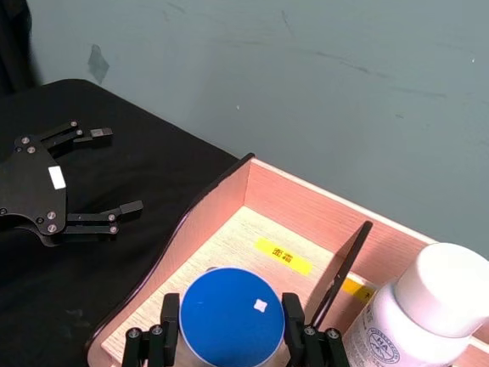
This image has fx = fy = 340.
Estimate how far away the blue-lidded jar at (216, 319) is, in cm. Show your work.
Real size ≈ 4.7 cm
Edge pixels: (180, 319), (283, 319)
Apparent size = 283 - 180 = 103 px
Distance = focal length * real size / apparent size = 340 * 4.7 / 103 = 15.5 cm
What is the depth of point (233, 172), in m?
0.269
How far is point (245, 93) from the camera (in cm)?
46.1
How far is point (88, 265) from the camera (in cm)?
35.7
